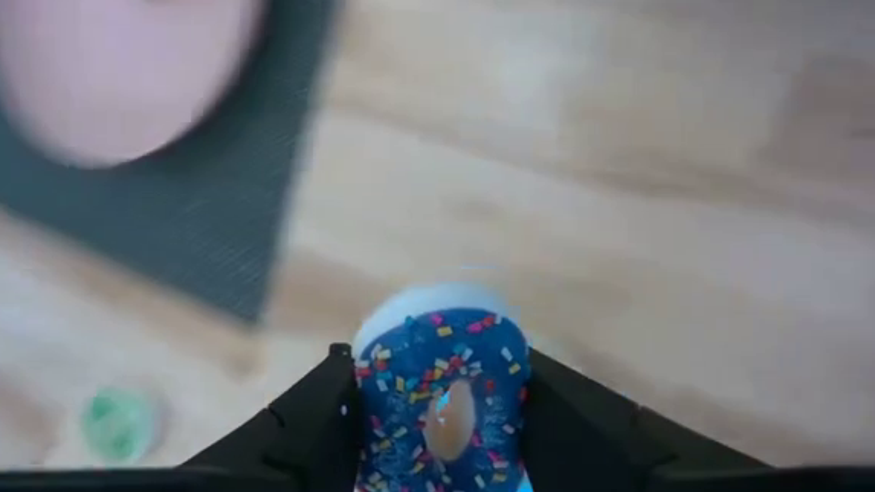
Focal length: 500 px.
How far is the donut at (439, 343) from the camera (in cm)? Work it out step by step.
Real size ≈ 2.9 cm
Edges: (364, 412), (520, 407)
Apparent size = √((520 − 364)² + (412 − 407)²) = 156 px
Depth = focal length × real size ÷ apparent size = 500 × 2.9 ÷ 156 = 9.3 cm
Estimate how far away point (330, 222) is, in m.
0.255
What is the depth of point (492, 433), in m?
0.092
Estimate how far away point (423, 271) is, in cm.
23.9
